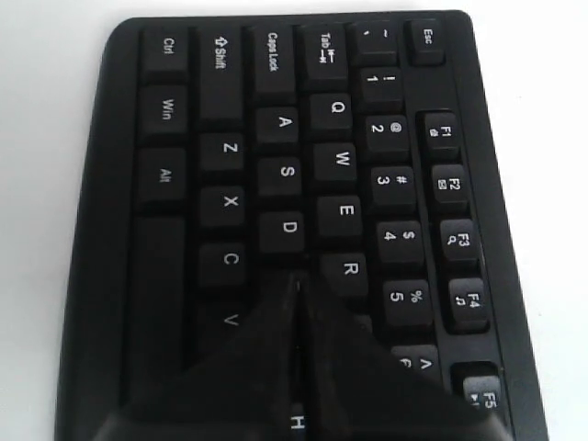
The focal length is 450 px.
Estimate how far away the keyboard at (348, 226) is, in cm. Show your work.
True size ≈ 14.2 cm
Edges: (77, 226), (507, 226)
Size in the image = 507 − 77 = 430 px
Distance = focal length × true size / size in the image = 450 × 14.2 / 430 = 14.9 cm
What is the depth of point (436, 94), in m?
0.164
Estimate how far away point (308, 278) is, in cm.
11.1
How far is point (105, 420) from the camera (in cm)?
13.1
